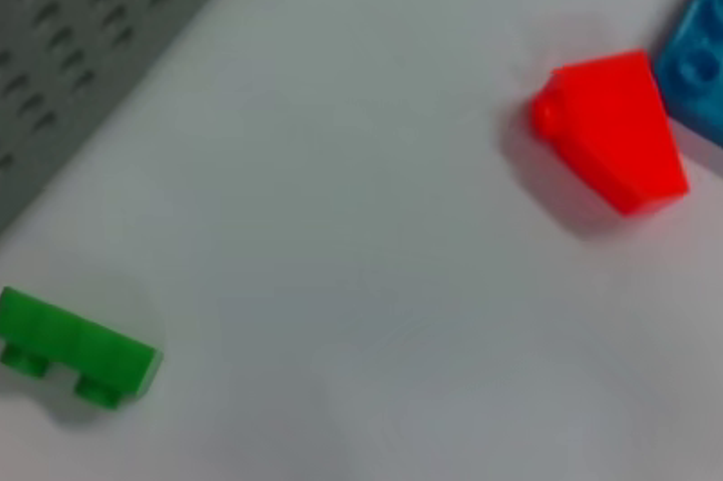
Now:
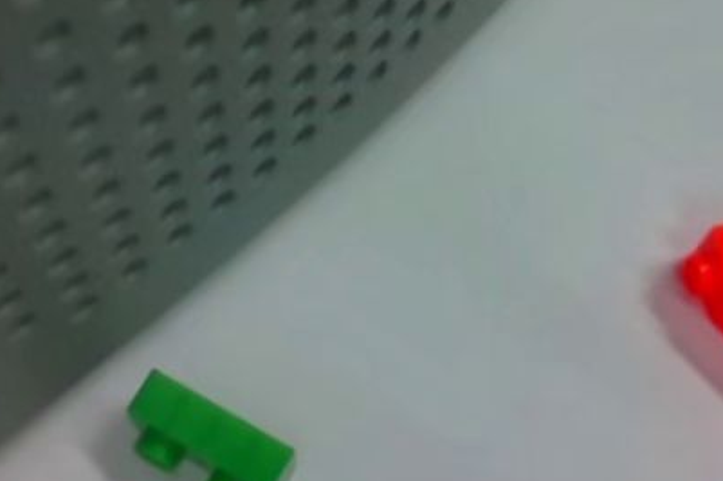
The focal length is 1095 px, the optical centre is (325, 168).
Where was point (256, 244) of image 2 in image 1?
[102, 130]
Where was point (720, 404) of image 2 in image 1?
[570, 240]
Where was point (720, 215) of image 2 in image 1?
[565, 49]
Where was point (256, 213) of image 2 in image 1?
[89, 115]
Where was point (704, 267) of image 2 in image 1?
[548, 111]
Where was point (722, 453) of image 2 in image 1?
[572, 287]
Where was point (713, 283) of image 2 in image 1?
[557, 126]
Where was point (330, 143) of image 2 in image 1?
[158, 29]
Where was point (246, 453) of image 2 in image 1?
[108, 358]
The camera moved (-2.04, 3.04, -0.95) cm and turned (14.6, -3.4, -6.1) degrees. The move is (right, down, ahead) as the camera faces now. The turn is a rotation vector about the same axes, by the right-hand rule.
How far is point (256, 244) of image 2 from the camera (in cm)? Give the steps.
Same point in image 1: (102, 130)
Lens distortion: small
Corrected for the turn = (102, 130) rotated by (-14.6, 3.4, 6.1) degrees = (155, 391)
Parallax in y = 391 - 244 = 147 px
Pixels from centre = 391 - 168 = 223 px
Depth = (focal length × move down - pixels from centre × move ahead) / parallax = (1095 × 3.04 - 223 × (-0.95)) / 147 = (3328.8 - (-211.85)) / 147 = 3540.65 / 147 = 24.1 cm
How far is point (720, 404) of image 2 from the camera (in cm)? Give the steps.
Same point in image 1: (570, 240)
Lens distortion: small
Corrected for the turn = (570, 240) rotated by (-14.6, 3.4, 6.1) degrees = (630, 566)
Parallax in y = 566 - 404 = 162 px
Pixels from centre = 566 - 168 = 398 px
Depth = (focal length × move down - pixels from centre × move ahead) / parallax = (1095 × 3.04 - 398 × (-0.95)) / 162 = (3328.8 - (-378.1)) / 162 = 3706.9 / 162 = 22.9 cm
